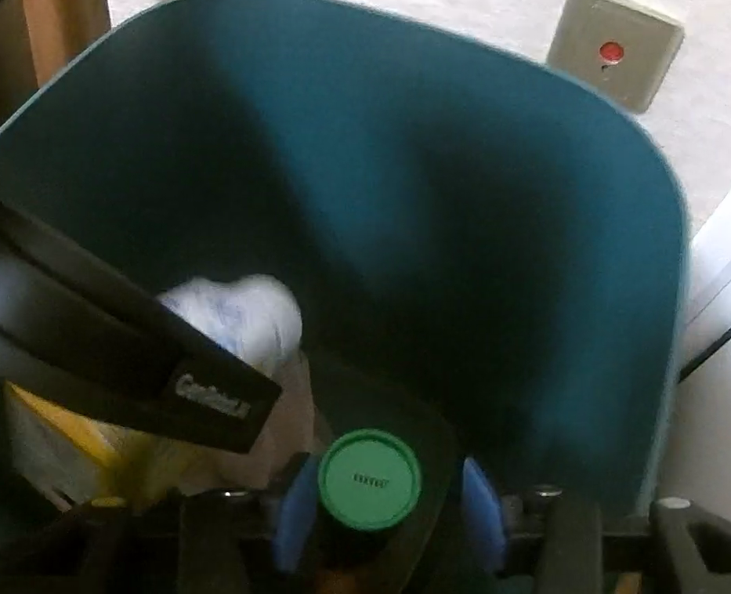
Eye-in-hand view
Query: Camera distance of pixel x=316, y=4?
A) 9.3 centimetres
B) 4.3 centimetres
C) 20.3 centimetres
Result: C) 20.3 centimetres
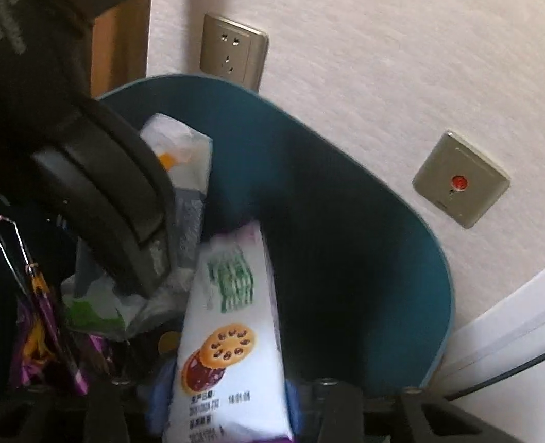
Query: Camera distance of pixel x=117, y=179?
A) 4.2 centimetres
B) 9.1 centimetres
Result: B) 9.1 centimetres
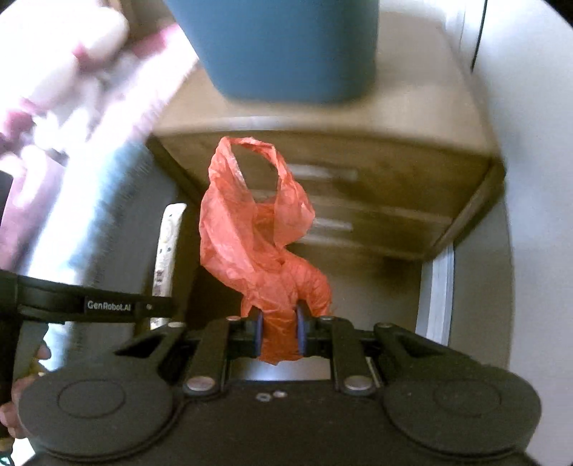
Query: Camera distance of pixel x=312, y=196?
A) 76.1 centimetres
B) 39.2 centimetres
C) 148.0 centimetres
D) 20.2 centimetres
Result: B) 39.2 centimetres
